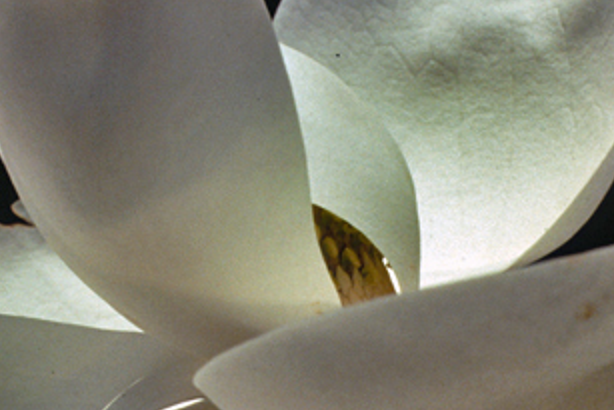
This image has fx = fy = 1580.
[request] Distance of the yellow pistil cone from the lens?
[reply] It's about 31.5 cm away.
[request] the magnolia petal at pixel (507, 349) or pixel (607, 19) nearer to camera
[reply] The magnolia petal at pixel (507, 349).
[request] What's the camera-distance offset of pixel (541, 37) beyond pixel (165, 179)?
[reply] Pixel (541, 37) is farther by 7.1 cm.
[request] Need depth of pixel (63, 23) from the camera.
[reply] Approximately 25.5 cm.
